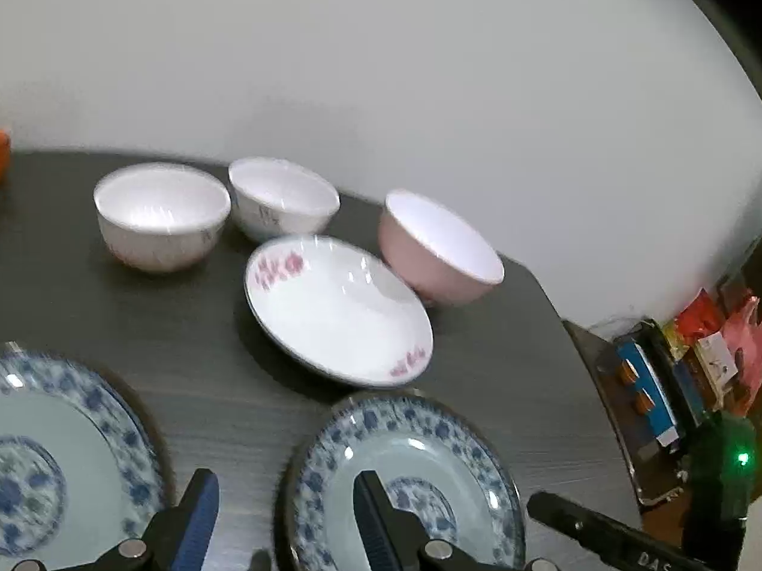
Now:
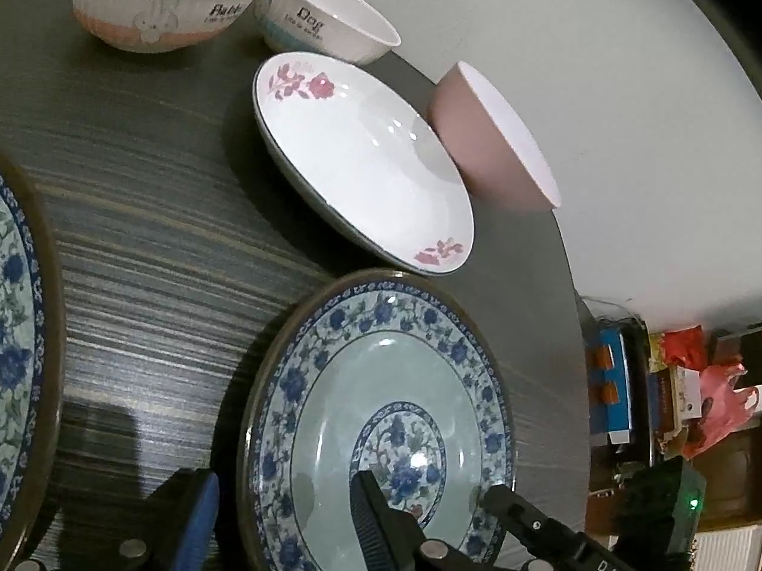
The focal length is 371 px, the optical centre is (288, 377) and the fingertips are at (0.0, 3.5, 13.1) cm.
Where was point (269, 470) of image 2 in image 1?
[308, 534]
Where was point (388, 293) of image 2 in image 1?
[370, 408]
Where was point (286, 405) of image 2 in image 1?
[312, 494]
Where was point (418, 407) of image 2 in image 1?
[416, 479]
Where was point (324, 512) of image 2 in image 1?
[357, 561]
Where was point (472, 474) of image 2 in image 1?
[481, 517]
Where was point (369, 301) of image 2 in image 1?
[356, 417]
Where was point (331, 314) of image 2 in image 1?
[330, 433]
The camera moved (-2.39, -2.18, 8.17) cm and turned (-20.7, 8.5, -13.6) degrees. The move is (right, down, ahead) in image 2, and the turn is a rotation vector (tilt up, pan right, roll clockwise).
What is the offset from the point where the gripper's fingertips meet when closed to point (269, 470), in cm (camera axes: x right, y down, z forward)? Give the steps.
In image 1: (308, 534)
Lens distortion: too large to triangulate
Estimated depth ≈ 13.0 cm
Right of the camera = (x - centre x) × depth / focal length = (269 - 288) × 13.0 / 371 = -0.7 cm
Down from the camera = (y - centre y) × depth / focal length = (470 - 377) × 13.0 / 371 = 3.3 cm
Offset = (right, down, depth) - fingertips = (-0.7, 3.3, 13.0) - (0.0, 3.5, 13.1) = (-0.7, -0.2, -0.1) cm
Would closing now pinch that exact spot? yes
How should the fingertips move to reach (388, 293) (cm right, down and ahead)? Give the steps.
In image 1: (370, 408)
Lens distortion: small
Corrected for the turn = (370, 408) rotated by (20.7, -8.5, 13.6) degrees = (322, 285)
Parallax in x = 322 - 388 = -66 px
Pixels from centre = 322 - 288 = 34 px
Depth = (focal length × move right - pixels from centre × move ahead) / parallax = (371 × (-2.39) - 34 × 8.17) / (-66) = (-886.69 - 277.78) / (-66) = -1164.47 / (-66) = 17.6 cm
Right of the camera ≈ 5.0 cm
Down from the camera ≈ -4.1 cm
Offset = (right, down, depth) - fingertips = (5.0, -4.1, 17.6) - (0.0, 3.5, 13.1) = (5.0, -7.6, 4.5) cm
Would closing now pinch that exact spot? no
